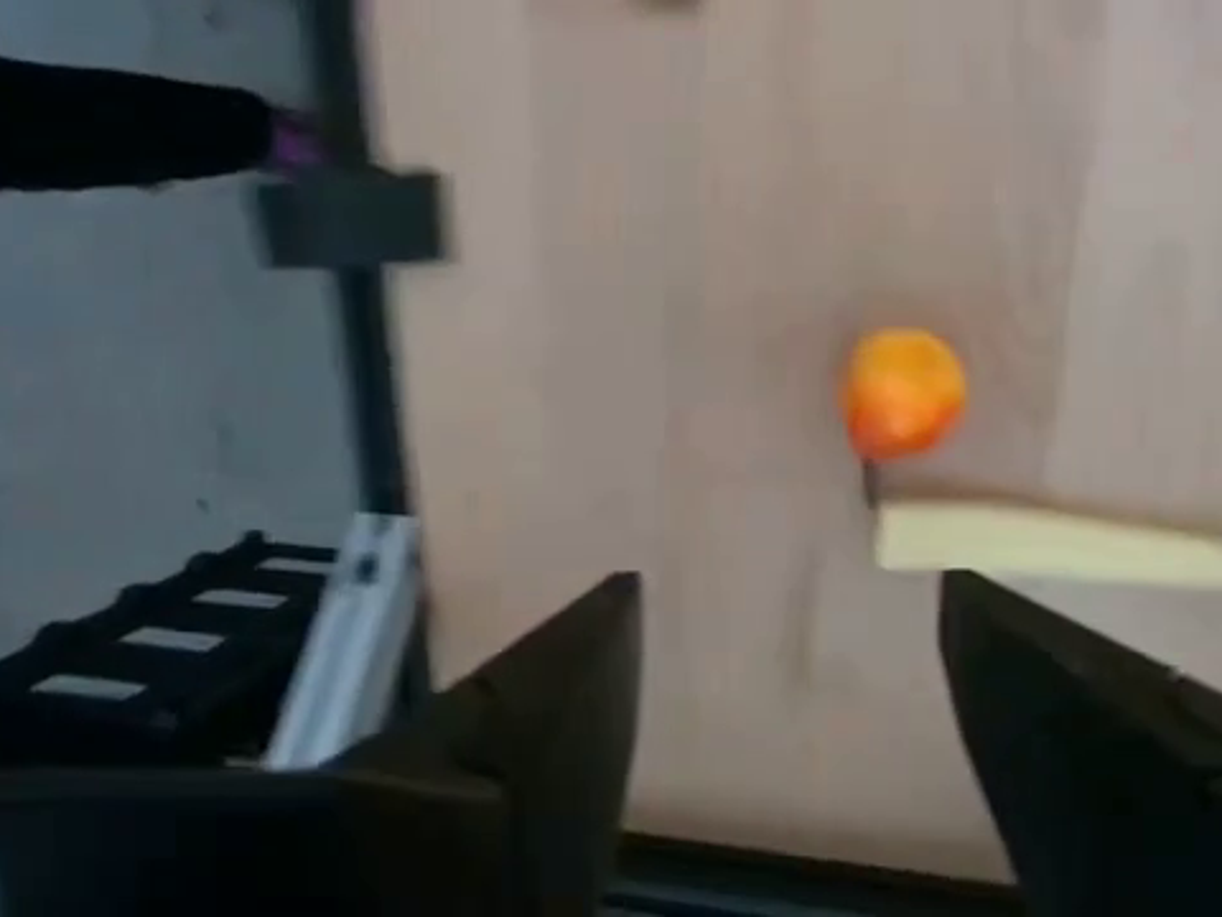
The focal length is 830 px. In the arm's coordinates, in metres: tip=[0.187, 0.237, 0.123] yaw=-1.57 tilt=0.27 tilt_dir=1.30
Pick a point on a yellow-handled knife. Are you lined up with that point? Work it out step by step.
Yellow-handled knife: at (1088, 546)
Going straight down, the gripper lands at: (856, 436)
Gap right in the image ~ 0.059 m
Gap up in the image ~ -0.032 m
Image right, in the arm's axes = (cos(yaw), sin(yaw)) = (cos(-1.57), sin(-1.57)) = (0.001, -1.000)
Image up, in the arm's axes = (-sin(yaw), cos(yaw)) = (1.000, 0.001)
Move = gap right * image right + gap up * image up = 0.059 * (0.001, -1.000) + (-0.032) * (1.000, 0.001) = (-0.032, -0.059) m
New position = tip + move = (0.187, 0.237) + (-0.032, -0.059) = (0.155, 0.178) m
Distance to move = sqrt((-0.032)**2 + (-0.059)**2) = 0.067 m
Lined up (within 0.02 m)? 0.067 >= 0.02, so no
